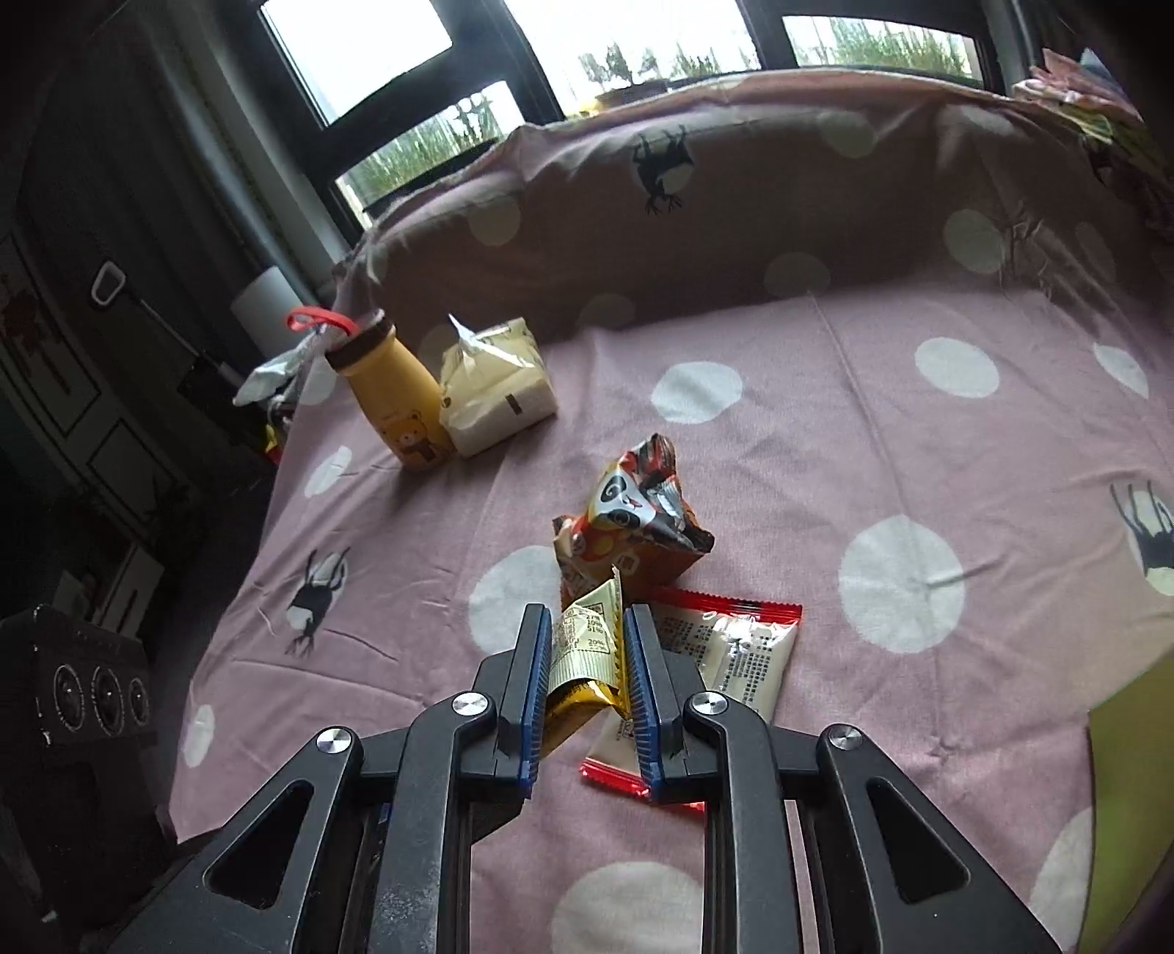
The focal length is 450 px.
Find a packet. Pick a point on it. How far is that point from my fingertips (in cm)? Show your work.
Where the fingertips would meet: pixel (587, 626), depth ≈ 12.9 cm
Packet: pixel (637, 525), depth ≈ 18.5 cm
Ahead = object depth - fingertip depth = 18.5 - 12.9 = 5.6 cm
Right of the fingertips ≈ 2.1 cm
Down from the fingertips ≈ -2.7 cm
Distance = sqrt(ahead^2 + right^2 + down^2) = sqrt(5.6^2 + 2.1^2 + (-2.7)^2) = 6.6 cm
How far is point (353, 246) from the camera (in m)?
1.057
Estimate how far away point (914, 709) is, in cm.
13.2
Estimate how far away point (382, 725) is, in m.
0.224
